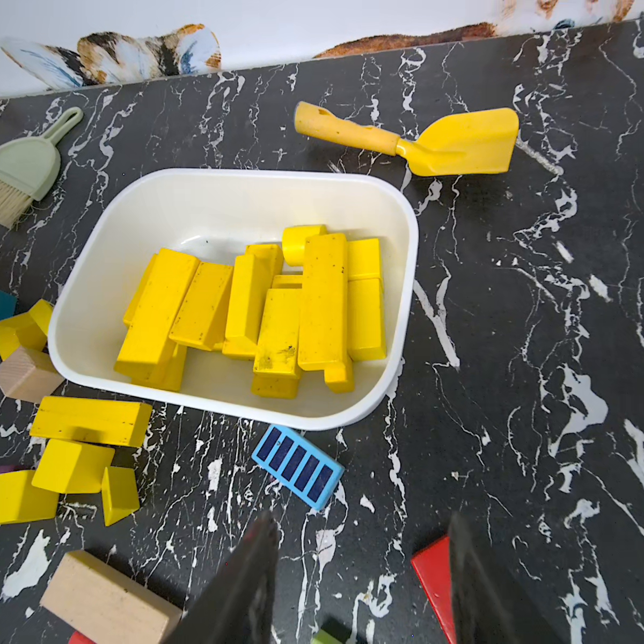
The side offset from the fingertips to the white tub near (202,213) works out to 14.2 centimetres to the left.
From the fingertips, the nearer of the yellow block near (16,502) and the yellow bar near (198,327) is the yellow bar.
Measured along the approach axis, the fingertips are short of the white tub by 25.5 centimetres.
